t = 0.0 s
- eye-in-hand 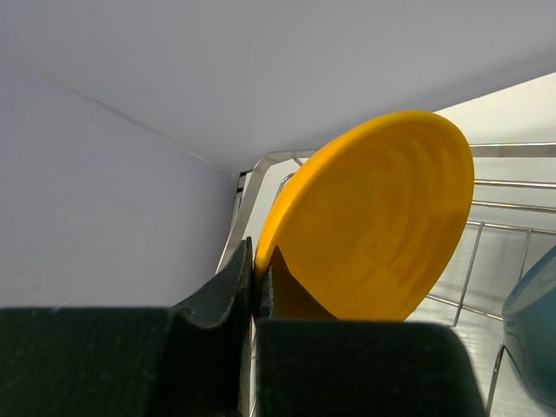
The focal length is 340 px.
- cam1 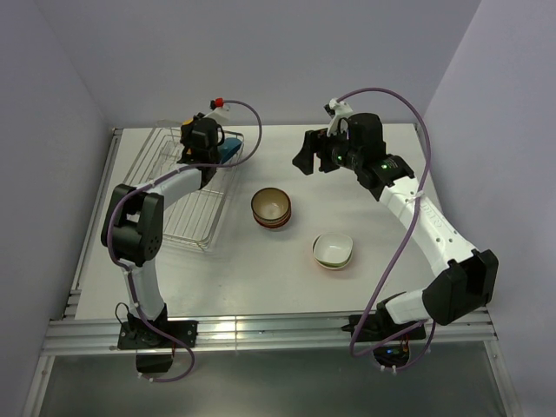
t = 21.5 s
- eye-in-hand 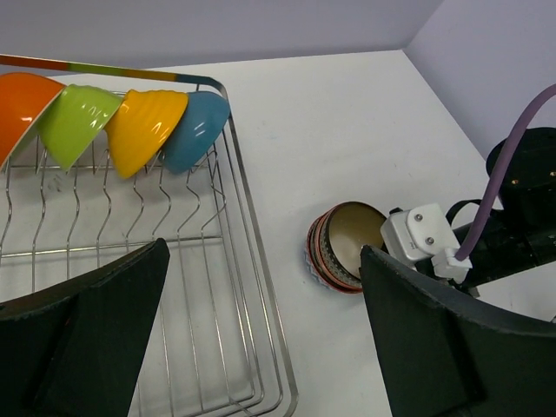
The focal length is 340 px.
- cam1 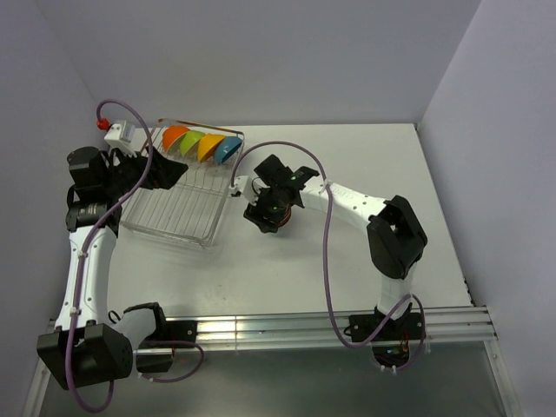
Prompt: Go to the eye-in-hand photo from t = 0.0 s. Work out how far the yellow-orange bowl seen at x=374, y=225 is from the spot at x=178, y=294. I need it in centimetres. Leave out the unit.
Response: 38.2

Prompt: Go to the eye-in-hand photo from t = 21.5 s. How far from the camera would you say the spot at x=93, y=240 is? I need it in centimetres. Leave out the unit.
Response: 41.0

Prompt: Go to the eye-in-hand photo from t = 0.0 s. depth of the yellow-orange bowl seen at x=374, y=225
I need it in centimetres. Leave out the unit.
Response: 18.2

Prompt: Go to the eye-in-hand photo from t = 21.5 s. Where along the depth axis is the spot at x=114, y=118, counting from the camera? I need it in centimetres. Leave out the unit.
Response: 36.2

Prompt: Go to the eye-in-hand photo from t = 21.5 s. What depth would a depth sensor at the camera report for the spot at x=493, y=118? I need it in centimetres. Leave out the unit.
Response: 80.1

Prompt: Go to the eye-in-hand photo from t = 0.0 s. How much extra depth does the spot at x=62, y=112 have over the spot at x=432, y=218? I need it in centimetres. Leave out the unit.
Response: 23.7

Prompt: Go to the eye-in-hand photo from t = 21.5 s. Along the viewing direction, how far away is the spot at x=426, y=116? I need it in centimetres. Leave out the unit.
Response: 79.4

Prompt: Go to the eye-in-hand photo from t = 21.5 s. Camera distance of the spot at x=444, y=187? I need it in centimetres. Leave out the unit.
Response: 70.5

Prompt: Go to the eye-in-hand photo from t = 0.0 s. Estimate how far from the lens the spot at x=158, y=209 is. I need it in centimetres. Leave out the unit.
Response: 48.9

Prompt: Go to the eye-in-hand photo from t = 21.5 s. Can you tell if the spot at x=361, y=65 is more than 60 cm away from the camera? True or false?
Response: True.

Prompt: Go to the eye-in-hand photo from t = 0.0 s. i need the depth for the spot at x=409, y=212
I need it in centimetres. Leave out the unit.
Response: 18.1

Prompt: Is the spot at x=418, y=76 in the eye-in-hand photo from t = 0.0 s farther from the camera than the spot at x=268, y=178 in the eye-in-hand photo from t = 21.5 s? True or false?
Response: False.

